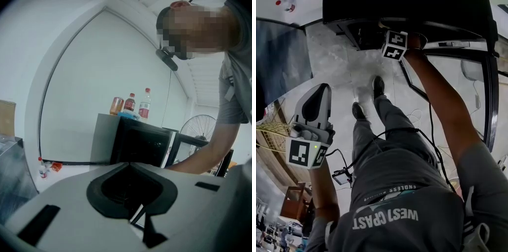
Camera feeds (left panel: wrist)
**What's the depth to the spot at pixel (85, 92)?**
62.4 centimeters

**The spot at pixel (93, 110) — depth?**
70.6 centimeters

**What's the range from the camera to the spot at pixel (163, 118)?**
141.1 centimeters

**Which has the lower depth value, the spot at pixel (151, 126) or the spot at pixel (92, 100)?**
the spot at pixel (151, 126)

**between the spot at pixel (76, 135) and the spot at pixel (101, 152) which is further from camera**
the spot at pixel (76, 135)

